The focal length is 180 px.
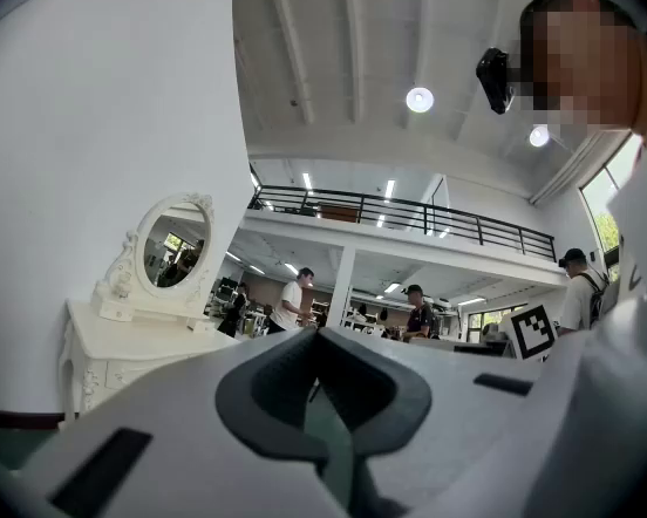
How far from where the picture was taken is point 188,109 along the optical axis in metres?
0.611

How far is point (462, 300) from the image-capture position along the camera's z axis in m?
4.360

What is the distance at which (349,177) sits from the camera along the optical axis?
501.6cm

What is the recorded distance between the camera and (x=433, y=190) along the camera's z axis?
4260 millimetres

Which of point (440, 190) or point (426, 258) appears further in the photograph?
point (440, 190)

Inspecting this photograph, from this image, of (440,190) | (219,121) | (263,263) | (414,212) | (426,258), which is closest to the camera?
(219,121)

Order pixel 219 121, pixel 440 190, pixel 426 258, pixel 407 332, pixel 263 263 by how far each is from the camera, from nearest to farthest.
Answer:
pixel 219 121 → pixel 407 332 → pixel 426 258 → pixel 440 190 → pixel 263 263

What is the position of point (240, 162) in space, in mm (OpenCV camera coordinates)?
(-681, -789, 1229)

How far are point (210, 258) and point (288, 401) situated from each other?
135.2cm

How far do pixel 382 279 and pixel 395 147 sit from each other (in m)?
3.567

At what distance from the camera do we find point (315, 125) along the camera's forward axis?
400.5cm

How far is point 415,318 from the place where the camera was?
208.0 centimetres

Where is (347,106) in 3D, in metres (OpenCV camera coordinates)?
(0.631, -3.718, 3.368)

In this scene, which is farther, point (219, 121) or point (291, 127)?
point (291, 127)

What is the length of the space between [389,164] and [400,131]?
3.325 ft

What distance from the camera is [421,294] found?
2132mm

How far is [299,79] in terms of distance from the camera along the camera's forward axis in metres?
2.802

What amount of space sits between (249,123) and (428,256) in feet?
18.894

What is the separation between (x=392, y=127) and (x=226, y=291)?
7165 mm

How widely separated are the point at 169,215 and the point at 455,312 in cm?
724.8

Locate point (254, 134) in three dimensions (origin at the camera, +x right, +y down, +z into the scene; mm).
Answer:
(-2071, -3761, 4324)

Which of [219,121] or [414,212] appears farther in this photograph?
[414,212]

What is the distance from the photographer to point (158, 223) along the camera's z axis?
406.3cm
